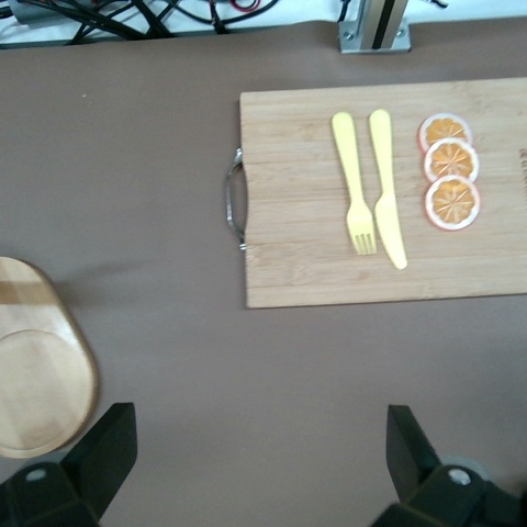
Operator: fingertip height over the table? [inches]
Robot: 11.1
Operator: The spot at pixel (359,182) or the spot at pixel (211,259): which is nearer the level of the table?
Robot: spot at pixel (211,259)
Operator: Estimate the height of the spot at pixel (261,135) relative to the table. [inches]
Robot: 0.7
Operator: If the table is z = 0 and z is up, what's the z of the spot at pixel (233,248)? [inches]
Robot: 0.0
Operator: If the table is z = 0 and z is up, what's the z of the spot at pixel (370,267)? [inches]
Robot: 0.7
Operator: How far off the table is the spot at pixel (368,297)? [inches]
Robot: 0.6
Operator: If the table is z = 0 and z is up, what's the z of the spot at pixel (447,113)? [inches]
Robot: 0.8
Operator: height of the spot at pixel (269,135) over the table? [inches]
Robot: 0.7
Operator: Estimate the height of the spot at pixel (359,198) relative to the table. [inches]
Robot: 1.0
